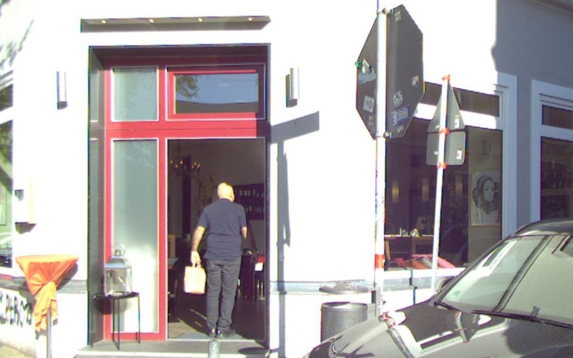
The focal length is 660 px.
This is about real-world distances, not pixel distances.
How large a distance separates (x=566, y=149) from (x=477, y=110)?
146 inches

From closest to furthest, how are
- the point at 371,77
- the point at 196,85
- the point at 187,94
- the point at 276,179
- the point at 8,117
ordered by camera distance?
1. the point at 371,77
2. the point at 276,179
3. the point at 8,117
4. the point at 196,85
5. the point at 187,94

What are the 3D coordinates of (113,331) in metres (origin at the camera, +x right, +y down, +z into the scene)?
(-1.87, 1.61, 7.22)

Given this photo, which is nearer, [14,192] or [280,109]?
[280,109]

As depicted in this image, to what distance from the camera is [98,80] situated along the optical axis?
24.1ft

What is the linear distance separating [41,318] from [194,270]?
1.70 m

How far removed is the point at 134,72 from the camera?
294 inches

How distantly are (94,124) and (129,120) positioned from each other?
37 centimetres

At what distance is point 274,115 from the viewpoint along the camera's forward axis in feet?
22.4

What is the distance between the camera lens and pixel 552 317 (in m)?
4.57

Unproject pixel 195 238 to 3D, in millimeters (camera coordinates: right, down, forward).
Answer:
(-1019, 660, 7478)

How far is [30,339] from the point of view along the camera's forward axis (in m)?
7.25

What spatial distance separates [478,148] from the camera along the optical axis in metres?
8.88

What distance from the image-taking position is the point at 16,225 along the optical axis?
7.81m

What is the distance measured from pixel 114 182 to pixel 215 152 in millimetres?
7529

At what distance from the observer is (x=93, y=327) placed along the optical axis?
699 cm

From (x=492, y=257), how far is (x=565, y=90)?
562cm

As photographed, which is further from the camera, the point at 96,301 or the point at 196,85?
the point at 196,85

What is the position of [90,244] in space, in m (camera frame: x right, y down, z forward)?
(-2.05, 0.67, 7.03)

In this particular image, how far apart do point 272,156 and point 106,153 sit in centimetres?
190

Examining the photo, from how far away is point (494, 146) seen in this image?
8.61 m

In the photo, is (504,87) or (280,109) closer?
(280,109)

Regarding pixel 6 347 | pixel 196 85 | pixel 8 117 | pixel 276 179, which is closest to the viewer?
pixel 276 179
